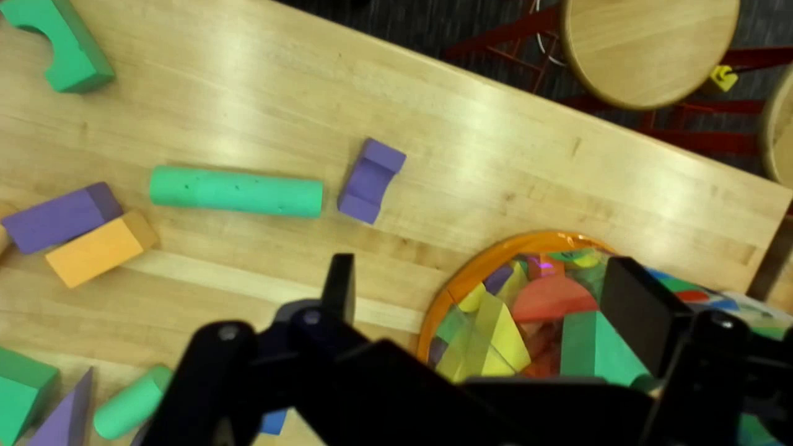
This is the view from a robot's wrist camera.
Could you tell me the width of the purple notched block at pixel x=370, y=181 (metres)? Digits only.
0.038
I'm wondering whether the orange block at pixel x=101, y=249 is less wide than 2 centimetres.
No.
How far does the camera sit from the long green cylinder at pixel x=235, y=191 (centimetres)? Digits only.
41.7
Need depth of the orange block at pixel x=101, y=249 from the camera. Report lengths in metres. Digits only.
0.414
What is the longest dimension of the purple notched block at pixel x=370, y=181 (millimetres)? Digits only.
75
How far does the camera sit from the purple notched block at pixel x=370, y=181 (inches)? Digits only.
17.3
